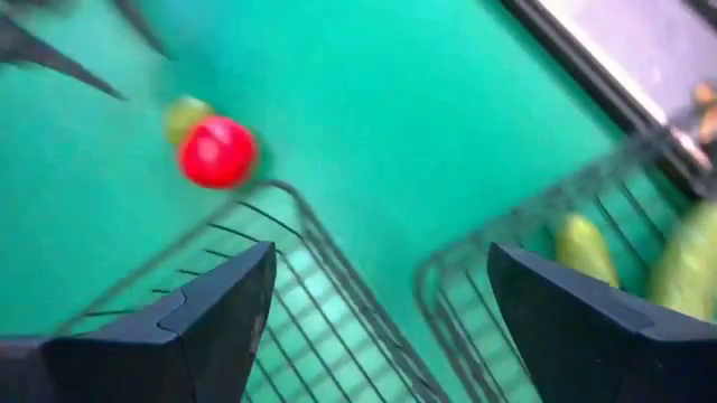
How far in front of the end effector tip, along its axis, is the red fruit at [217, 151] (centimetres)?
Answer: ~22.1 cm
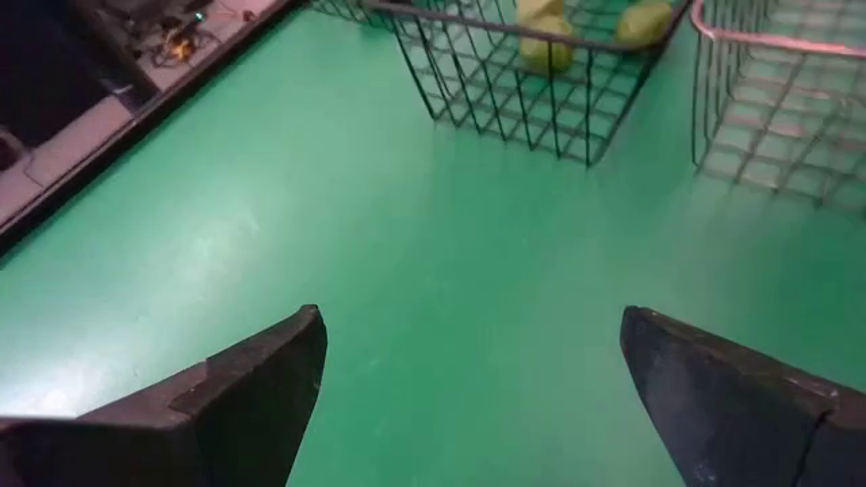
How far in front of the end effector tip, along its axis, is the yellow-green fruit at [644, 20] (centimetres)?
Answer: ~34.8 cm
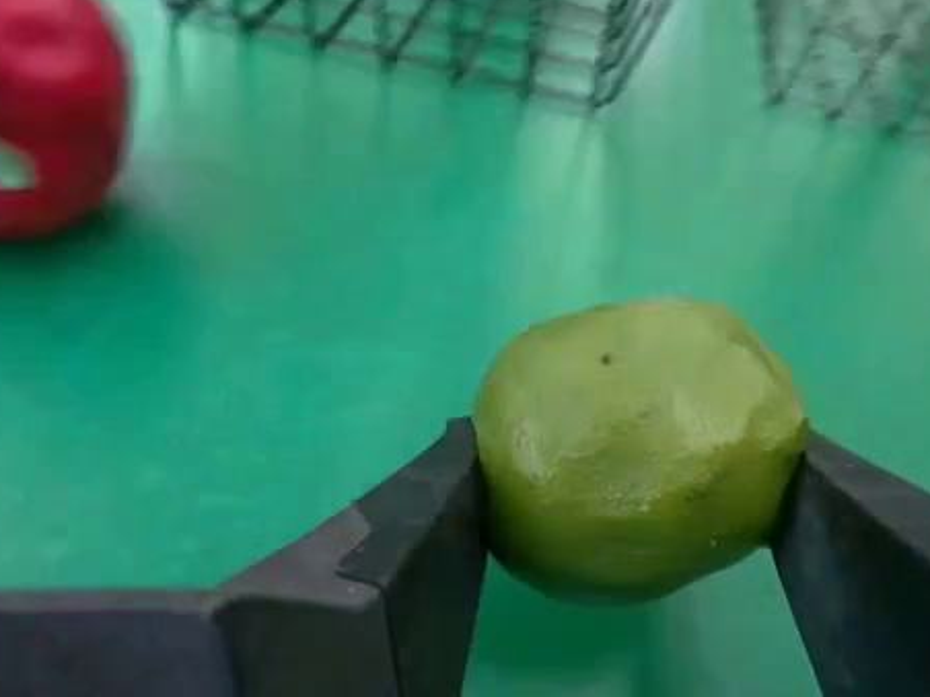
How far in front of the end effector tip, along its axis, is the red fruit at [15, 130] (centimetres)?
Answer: ~3.6 cm
